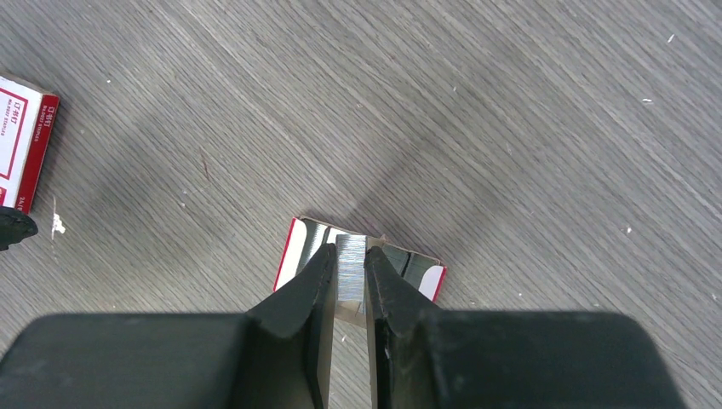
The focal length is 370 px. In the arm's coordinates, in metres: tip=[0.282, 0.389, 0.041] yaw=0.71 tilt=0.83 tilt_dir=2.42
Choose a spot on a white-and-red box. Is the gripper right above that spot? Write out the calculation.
White-and-red box: pixel (28, 104)
Where the gripper would land: (349, 253)
Error right in the image ≈ -0.160 m
Error up in the image ≈ 0.068 m
Image right, in the arm's axes = (cos(yaw), sin(yaw)) = (cos(0.71), sin(0.71)) = (0.758, 0.652)
Image up, in the arm's axes = (-sin(yaw), cos(yaw)) = (-0.652, 0.758)
Move = error right · image right + error up · image up = -0.160 · (0.758, 0.652) + 0.068 · (-0.652, 0.758) = (-0.166, -0.053) m
Target = tip + move = (0.282, 0.389) + (-0.166, -0.053) = (0.116, 0.336) m
Length of the move = √((-0.166)² + (-0.053)²) = 0.174 m
Lined up (within 0.02 m)? 0.174 ≥ 0.02, so no
